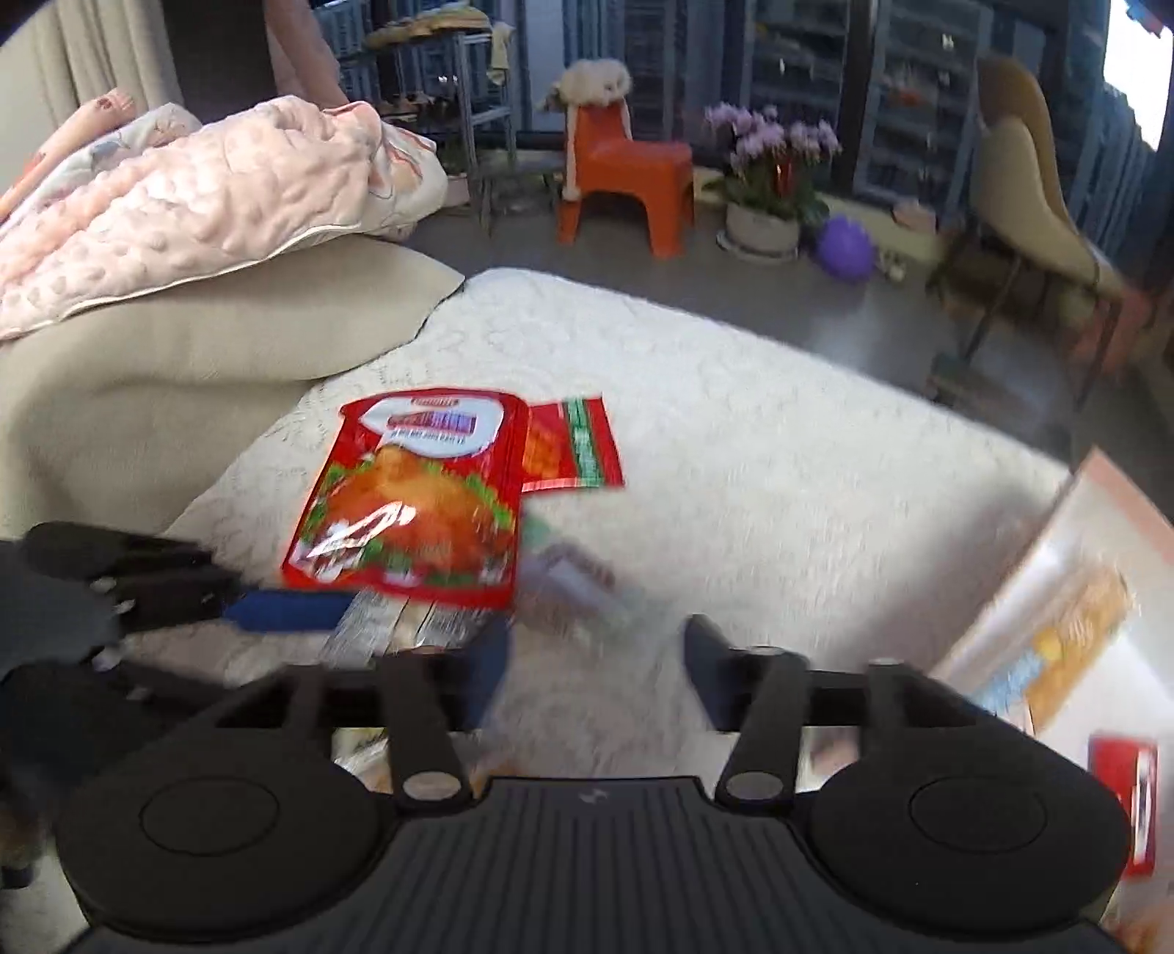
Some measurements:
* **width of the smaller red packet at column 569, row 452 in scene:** 4 cm
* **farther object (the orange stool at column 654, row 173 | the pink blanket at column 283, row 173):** the orange stool
